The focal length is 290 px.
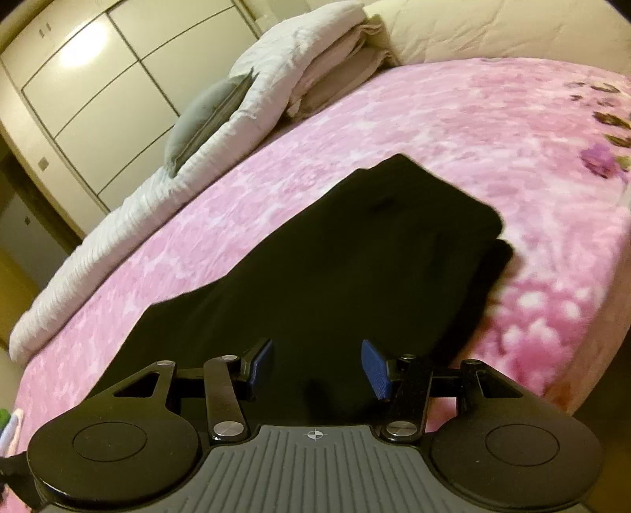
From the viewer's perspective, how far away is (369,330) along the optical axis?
167 millimetres

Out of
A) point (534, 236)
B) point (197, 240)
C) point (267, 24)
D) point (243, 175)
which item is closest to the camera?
point (534, 236)

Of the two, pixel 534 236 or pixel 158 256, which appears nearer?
pixel 534 236

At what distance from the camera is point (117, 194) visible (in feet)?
5.653

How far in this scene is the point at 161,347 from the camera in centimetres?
28.0

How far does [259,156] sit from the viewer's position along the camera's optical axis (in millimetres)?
698

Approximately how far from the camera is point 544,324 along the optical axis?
0.132 m

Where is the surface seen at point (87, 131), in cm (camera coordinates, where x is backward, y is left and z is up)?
(-141.9, 157.8, 100.5)

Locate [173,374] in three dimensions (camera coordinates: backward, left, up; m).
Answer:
(-0.080, 0.043, -0.030)

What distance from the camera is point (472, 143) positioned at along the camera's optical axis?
29.1 centimetres

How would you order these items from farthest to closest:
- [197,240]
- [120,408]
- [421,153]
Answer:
[197,240]
[421,153]
[120,408]

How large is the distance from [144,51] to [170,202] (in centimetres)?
169.6

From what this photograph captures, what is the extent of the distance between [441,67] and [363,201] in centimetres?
68.0

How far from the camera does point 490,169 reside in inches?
9.55

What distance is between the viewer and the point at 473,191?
235 mm

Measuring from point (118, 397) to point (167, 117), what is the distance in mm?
2181

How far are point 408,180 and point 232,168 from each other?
0.663 metres

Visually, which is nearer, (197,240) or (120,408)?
(120,408)

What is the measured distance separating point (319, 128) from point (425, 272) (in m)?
0.582

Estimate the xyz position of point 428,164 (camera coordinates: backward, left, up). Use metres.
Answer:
(-0.308, -0.135, 0.130)

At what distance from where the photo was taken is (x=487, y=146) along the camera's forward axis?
27.2 centimetres

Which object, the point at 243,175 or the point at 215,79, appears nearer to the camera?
the point at 243,175

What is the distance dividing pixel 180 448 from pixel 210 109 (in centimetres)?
89.6
